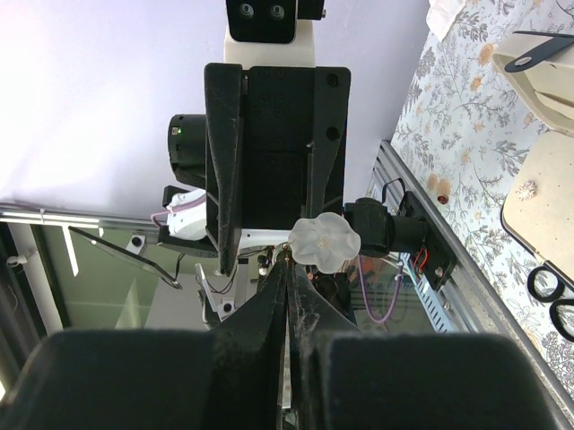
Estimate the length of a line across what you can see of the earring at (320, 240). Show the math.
True span ≈ 2.5 cm
Endpoints: (301, 219), (342, 264)
Span in pixels = √((342 − 301)² + (264 − 219)²) = 61 px
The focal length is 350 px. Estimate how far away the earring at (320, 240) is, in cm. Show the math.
Distance from the camera = focal length × true span / span in pixels = 350 × 2.5 / 61 = 14.3 cm
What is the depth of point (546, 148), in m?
0.33
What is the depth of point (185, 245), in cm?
53.8
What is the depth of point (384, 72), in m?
0.73
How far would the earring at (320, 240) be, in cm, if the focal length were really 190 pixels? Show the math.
Distance from the camera = focal length × true span / span in pixels = 190 × 2.5 / 61 = 7.8 cm
